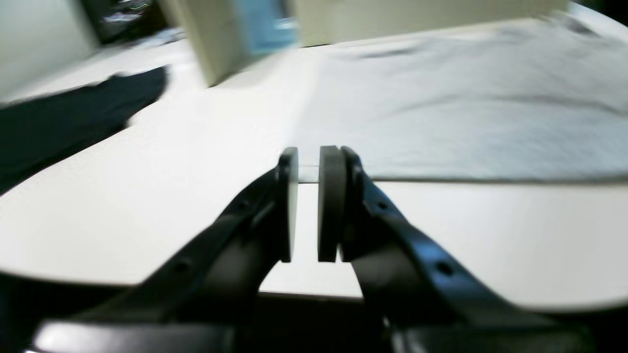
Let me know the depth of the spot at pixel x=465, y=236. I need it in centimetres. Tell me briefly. About 20.6 cm from the camera.
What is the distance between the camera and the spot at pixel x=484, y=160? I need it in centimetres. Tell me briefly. Its depth is about 26.6 cm.
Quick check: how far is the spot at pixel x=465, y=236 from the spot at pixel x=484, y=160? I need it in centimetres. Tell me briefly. Just about 10.2 cm.
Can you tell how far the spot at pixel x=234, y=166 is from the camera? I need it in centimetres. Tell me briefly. Depth: 31.5 cm.
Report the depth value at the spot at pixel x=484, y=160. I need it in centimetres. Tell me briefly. Approximately 26.5 cm.
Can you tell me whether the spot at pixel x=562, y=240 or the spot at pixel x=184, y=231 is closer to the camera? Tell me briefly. The spot at pixel x=562, y=240 is in front.
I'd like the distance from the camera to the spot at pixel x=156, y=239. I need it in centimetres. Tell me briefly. 24.6 cm from the camera.
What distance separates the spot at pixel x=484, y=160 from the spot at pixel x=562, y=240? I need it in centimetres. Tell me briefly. About 9.9 cm, straight-line.
